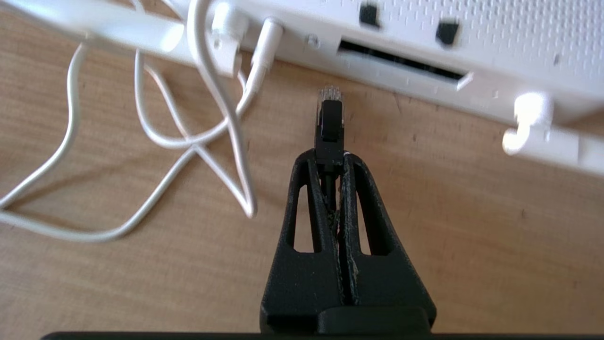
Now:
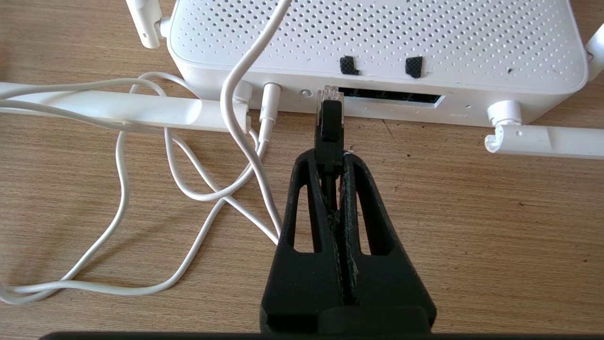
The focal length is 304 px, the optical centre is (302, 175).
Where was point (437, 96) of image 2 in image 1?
[462, 77]
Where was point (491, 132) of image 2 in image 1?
[513, 130]
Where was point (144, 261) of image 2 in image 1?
[92, 204]
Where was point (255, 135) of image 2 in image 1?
[244, 81]
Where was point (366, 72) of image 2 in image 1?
[389, 30]
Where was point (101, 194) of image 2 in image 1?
[51, 117]
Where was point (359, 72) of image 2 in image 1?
[380, 29]
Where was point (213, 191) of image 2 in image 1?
[184, 138]
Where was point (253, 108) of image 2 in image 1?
[246, 48]
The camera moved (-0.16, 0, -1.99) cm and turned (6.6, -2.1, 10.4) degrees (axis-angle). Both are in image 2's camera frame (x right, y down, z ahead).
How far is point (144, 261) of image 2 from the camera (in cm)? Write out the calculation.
Match in image 1: (92, 204)
Lens distortion: small
Without the rotation = (92, 204) rotated by (-6.6, 2.1, -10.4) degrees = (115, 275)
Shift in x = 115 − 144 = -29 px
Pixels from centre = 115 − 302 = -187 px
Depth = (focal length × move right − pixels from centre × move ahead) ÷ shift = (304 × (-0.16) − (-187) × (-1.99)) ÷ (-29) = (-48.64 − 372.13) ÷ (-29) = -420.77 ÷ (-29) = 14.5 cm
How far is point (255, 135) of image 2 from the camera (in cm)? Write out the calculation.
Match in image 1: (244, 81)
Lens distortion: small
Without the rotation = (244, 81) rotated by (-6.6, 2.1, -10.4) degrees = (244, 129)
Shift in x = 244 − 255 = -11 px
Pixels from centre = 244 − 302 = -58 px
Depth = (focal length × move right − pixels from centre × move ahead) ÷ shift = (304 × (-0.16) − (-58) × (-1.99)) ÷ (-11) = (-48.64 − 115.42) ÷ (-11) = -164.06 ÷ (-11) = 14.9 cm
